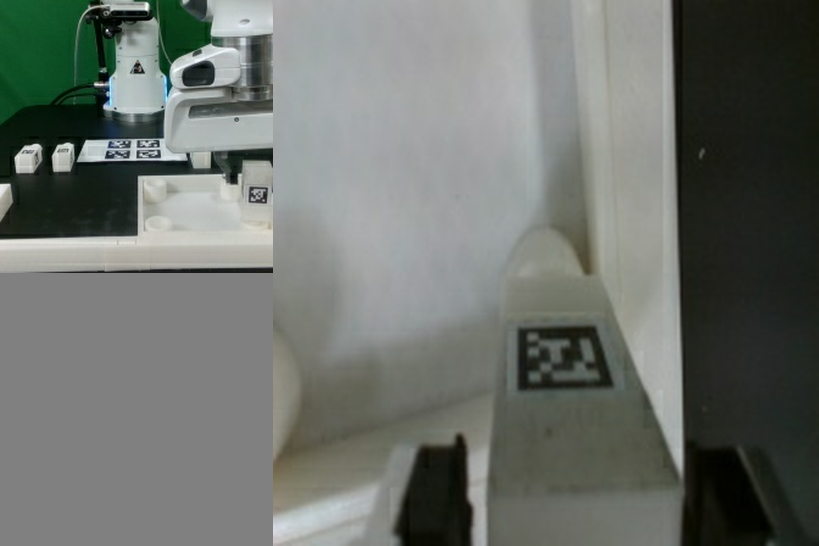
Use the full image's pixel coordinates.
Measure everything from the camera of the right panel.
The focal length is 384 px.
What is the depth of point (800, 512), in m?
0.191
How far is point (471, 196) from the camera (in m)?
0.147
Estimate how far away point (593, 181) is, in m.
0.125
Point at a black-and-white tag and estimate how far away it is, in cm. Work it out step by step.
Pixel: (566, 359)
Edges: (517, 358), (603, 358)
Apparent size = 603 - 517 = 86 px
Physical size: about 2.0 cm
Depth = focal length * physical size / apparent size = 384 * 2.0 / 86 = 8.9 cm
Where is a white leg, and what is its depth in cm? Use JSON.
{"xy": [571, 452], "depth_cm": 6.8}
